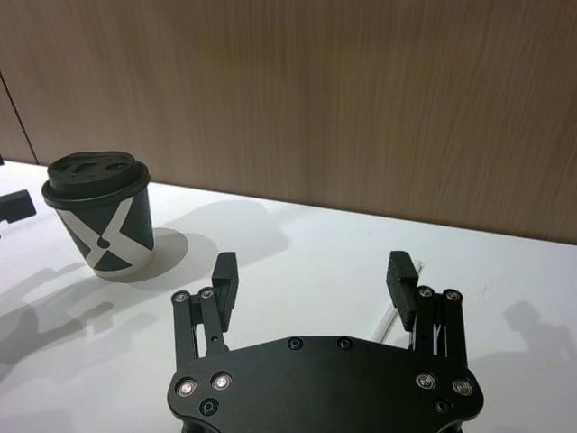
The straw @ x=389, y=323 — depth, in inches? Number only.
11.9
Pixel x=246, y=193 — depth, in inches? Number only.
18.8
Pixel x=235, y=59 — depth, in inches? Number only.
15.6
Pixel x=425, y=376 — depth, in inches? Number only.
4.3
Pixel x=295, y=301 — depth, in inches? Number only.
12.7
Pixel x=169, y=105 — depth, in inches? Number only.
17.8
Compare the depth of pixel x=533, y=164 and pixel x=334, y=188. Which is farther?
pixel x=334, y=188
